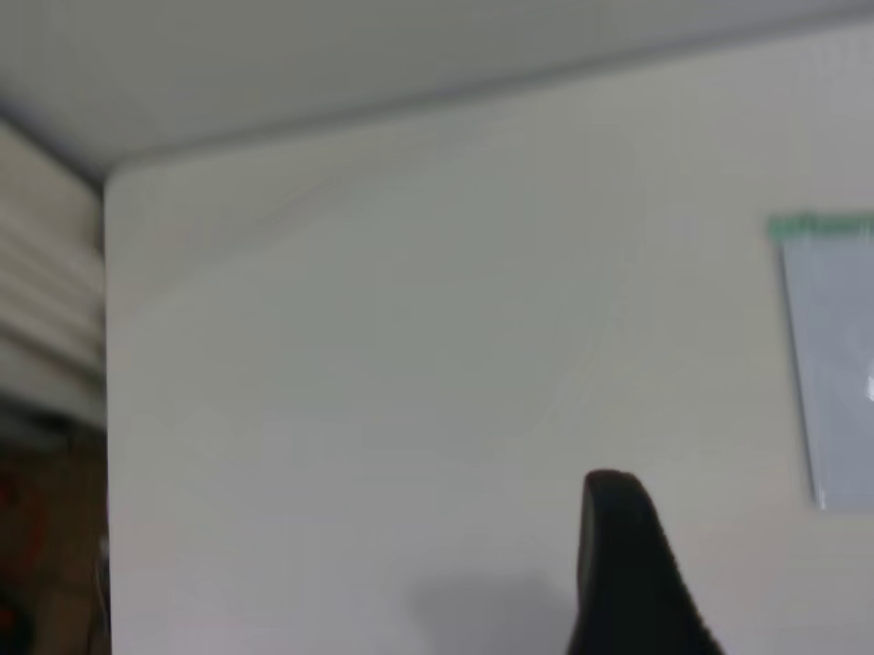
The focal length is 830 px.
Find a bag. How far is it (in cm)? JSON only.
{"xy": [833, 355], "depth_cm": 64.7}
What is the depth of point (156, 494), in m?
0.68
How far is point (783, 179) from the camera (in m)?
0.70
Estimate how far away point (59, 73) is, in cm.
66.8
